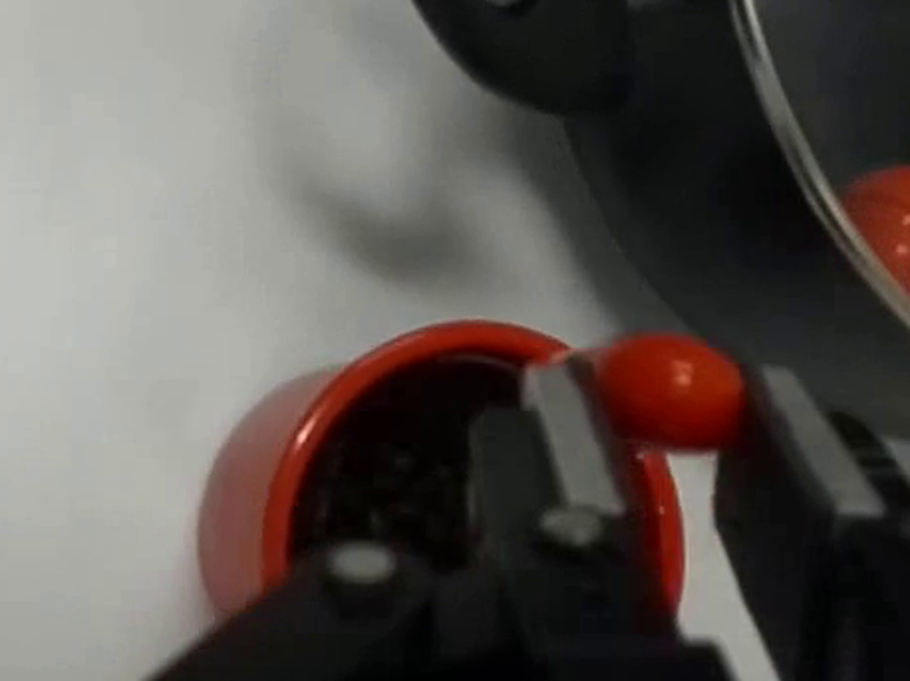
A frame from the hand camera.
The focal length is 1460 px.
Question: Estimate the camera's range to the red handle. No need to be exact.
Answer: The depth is 16 centimetres.

